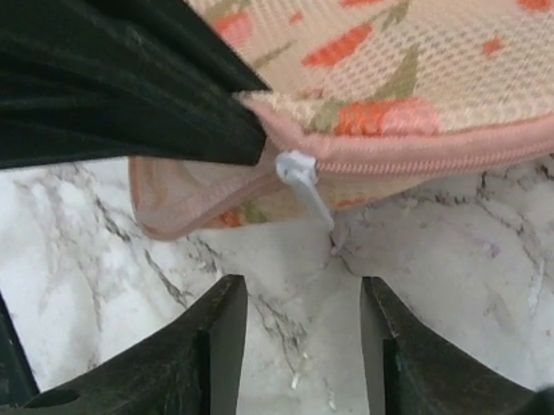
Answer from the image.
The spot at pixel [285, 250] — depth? 0.237 metres
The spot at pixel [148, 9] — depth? 0.106 metres
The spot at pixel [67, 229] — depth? 0.285 metres
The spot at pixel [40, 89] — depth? 0.108 metres
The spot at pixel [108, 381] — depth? 0.082 metres
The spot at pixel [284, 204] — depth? 0.145 metres
